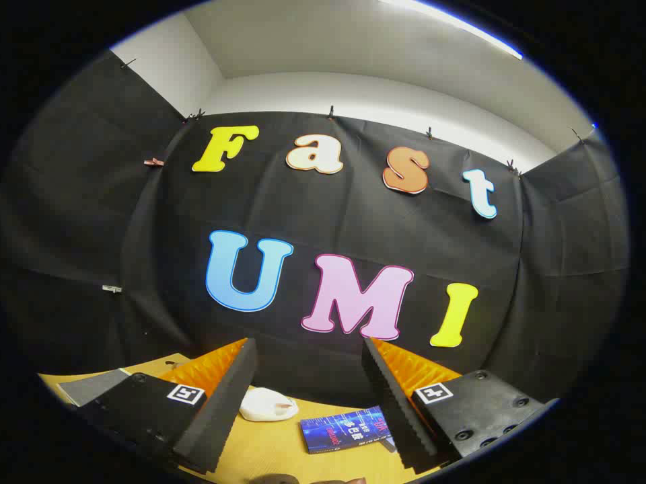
### what's the real distance the spot at [167, 172] to the spot at [159, 286]
In millimeters, please. Digits only.
709

### How far from the camera would you say the spot at [159, 286] is? In millimeters, please. Digits only.
809

### Looking at this photo, is the spot at [167, 172] or the spot at [477, 176] farther from where the picture was taken?
spot at [167, 172]

